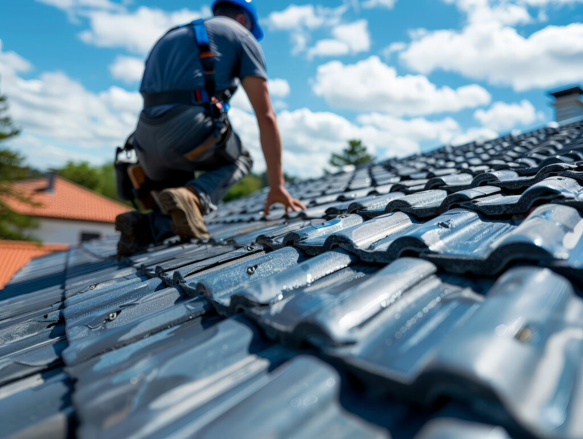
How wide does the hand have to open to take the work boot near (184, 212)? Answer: 0.12 m
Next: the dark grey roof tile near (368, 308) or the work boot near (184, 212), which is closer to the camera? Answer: the dark grey roof tile
